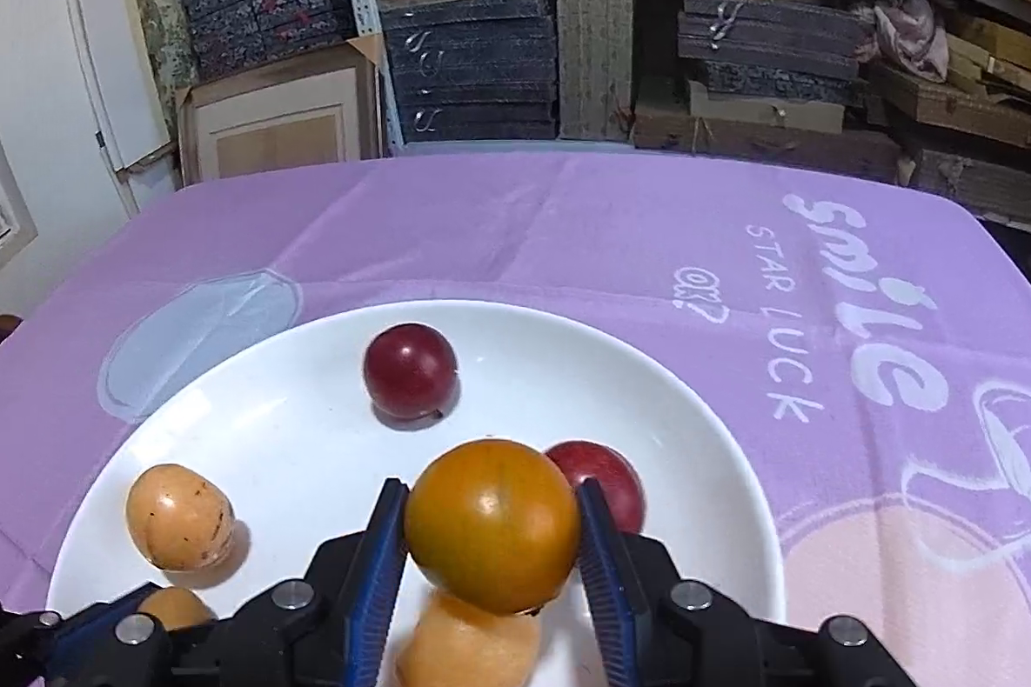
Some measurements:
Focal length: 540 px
Width across the orange located at (490, 510), please. About 3.7 cm
Need the closer of the orange located at (490, 510) and the cloth located at (934, 448) to the camera. The orange
how far apart the cloth located at (934, 448) and the white oval plate located at (282, 423) About 31.0 cm
